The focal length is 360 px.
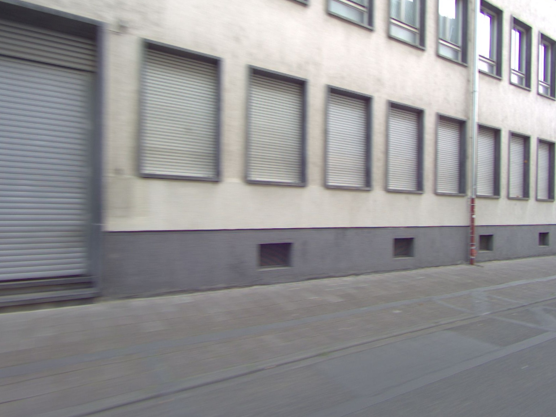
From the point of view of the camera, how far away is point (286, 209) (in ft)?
22.5

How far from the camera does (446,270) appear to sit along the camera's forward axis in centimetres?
865

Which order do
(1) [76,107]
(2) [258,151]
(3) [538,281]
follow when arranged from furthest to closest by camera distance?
(3) [538,281] > (2) [258,151] > (1) [76,107]

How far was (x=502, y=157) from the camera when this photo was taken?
434 inches

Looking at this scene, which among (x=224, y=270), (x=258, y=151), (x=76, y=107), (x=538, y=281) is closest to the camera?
(x=76, y=107)

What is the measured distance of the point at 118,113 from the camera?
5.26 m

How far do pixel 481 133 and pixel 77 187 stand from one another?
10689mm

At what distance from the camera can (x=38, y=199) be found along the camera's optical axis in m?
5.08

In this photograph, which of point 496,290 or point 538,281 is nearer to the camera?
point 496,290

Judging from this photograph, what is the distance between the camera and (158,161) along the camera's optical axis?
574cm

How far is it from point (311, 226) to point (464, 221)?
537 cm

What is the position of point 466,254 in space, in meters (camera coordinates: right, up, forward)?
(5.29, -1.24, 9.98)

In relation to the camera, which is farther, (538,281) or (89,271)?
(538,281)

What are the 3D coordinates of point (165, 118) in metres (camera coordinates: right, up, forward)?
(-1.83, 1.40, 5.75)

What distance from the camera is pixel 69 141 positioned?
5.29 m

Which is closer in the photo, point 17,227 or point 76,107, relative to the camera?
point 17,227

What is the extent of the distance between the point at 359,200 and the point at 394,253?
1.87m

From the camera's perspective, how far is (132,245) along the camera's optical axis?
538 cm

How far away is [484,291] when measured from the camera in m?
7.11

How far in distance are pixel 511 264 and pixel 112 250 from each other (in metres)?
10.2

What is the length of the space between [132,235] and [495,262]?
961cm

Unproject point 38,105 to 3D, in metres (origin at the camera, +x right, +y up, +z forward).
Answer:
(-3.42, 1.41, 5.07)

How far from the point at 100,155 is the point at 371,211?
5574 millimetres
